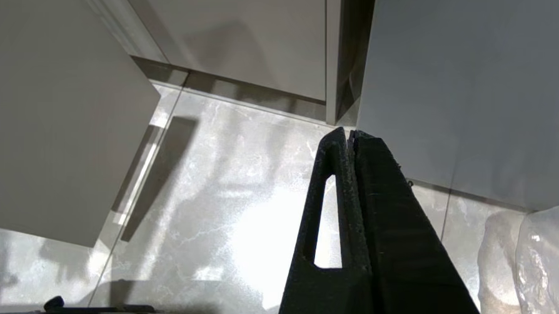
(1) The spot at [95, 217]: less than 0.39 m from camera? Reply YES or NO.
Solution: NO.
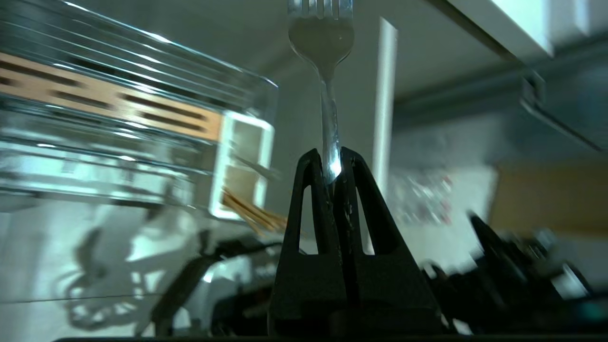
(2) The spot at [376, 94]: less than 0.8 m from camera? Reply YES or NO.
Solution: YES.
